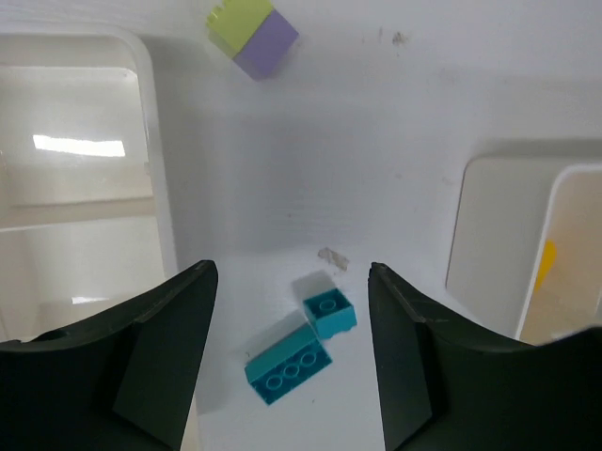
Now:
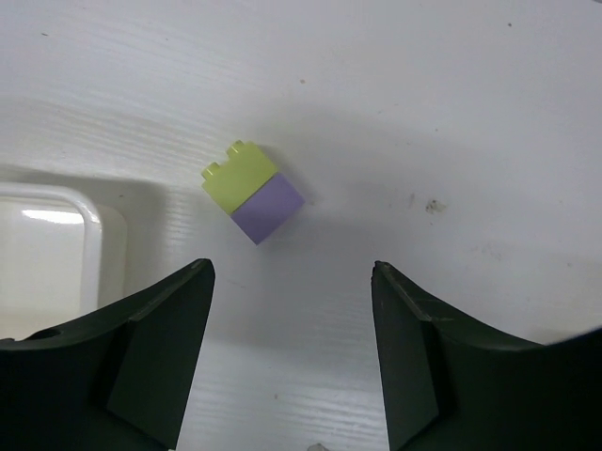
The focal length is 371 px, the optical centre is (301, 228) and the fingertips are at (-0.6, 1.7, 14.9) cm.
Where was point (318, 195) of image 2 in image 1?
[304, 35]
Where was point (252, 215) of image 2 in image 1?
[252, 57]
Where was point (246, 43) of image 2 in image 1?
out of view
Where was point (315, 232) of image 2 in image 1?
[303, 68]
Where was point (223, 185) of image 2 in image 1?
[227, 28]
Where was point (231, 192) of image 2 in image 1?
[235, 34]
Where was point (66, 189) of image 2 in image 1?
[116, 28]
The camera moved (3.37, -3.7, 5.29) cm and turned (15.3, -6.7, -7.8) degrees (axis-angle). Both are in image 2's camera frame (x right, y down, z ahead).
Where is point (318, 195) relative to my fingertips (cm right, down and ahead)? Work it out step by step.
Match in image 1: (304, 35)
Lens distortion: small
Without the rotation = (304, 35) rotated by (-15.3, 6.7, 7.8) degrees = (363, 151)
Parallax in x = 363 - 318 = 45 px
Pixels from centre = 363 - 301 = 62 px
Depth = (focal length * move right - pixels from centre * move ahead) / parallax = (371 * 3.37 - 62 * 5.29) / 45 = (1250.27 - 327.98) / 45 = 922.29 / 45 = 20.5 cm
Right of the camera = (x - centre x) * depth / focal length = (318 - 301) * 20.5 / 371 = 0.9 cm
Down from the camera = (y - centre y) * depth / focal length = (195 - 228) * 20.5 / 371 = -1.8 cm
From the fingertips = (right, down, depth) - fingertips = (0.9, -1.8, 20.5) - (-0.6, 1.7, 14.9) = (1.5, -3.5, 5.6) cm
Between the fingers? no
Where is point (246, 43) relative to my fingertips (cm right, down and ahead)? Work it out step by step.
Match in image 1: out of view, so can't triangulate
Estimated depth ≈ 19.5 cm
Right of the camera = (x - centre x) * depth / focal length = (246 - 301) * 19.5 / 371 = -2.9 cm
Down from the camera = (y - centre y) * depth / focal length = (43 - 228) * 19.5 / 371 = -9.7 cm
From the fingertips = (right, down, depth) - fingertips = (-2.9, -9.7, 19.5) - (-0.6, 1.7, 14.9) = (-2.3, -11.4, 4.6) cm
Between the fingers? no
